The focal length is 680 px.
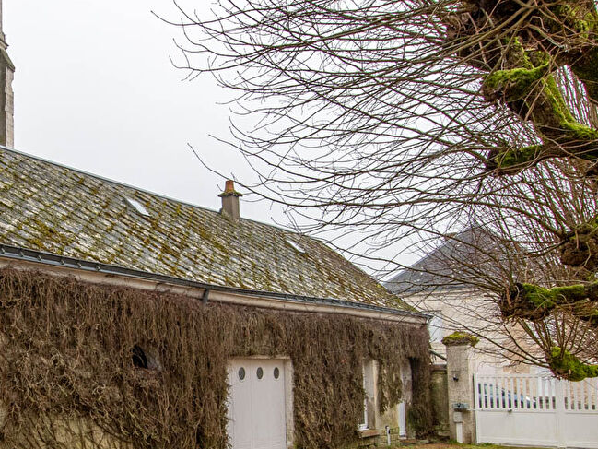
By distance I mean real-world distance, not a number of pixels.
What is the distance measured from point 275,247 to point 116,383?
8.89 meters

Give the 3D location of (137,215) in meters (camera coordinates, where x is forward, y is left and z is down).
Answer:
(13.12, 3.16, -0.18)

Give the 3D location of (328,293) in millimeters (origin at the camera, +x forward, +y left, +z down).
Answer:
(16328, -592, 1659)

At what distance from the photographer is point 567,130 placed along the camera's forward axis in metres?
5.08

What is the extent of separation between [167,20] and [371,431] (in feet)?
44.2

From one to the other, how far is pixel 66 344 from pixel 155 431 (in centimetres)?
226

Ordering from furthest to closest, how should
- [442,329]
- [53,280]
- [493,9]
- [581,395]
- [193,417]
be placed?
[442,329] > [581,395] > [193,417] > [53,280] > [493,9]

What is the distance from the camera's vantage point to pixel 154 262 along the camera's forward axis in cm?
1099

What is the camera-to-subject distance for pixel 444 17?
16.1 feet

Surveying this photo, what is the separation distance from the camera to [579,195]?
611cm

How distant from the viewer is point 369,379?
17027mm

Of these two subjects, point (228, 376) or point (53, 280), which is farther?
point (228, 376)

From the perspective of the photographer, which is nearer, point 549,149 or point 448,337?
point 549,149

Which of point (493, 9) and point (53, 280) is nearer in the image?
point (493, 9)

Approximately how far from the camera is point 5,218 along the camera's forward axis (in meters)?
8.80

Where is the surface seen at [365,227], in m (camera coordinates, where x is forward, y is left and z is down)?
(5.27, -0.44, 0.05)

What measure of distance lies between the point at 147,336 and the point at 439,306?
20.1 meters

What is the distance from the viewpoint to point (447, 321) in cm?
2180

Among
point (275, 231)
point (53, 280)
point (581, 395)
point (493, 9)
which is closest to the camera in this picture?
point (493, 9)

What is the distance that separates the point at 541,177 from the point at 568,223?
1.41 ft

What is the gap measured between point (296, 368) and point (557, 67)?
9353 mm

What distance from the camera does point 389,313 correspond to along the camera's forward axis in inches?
706

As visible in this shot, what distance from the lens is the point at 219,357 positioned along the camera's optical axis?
454 inches
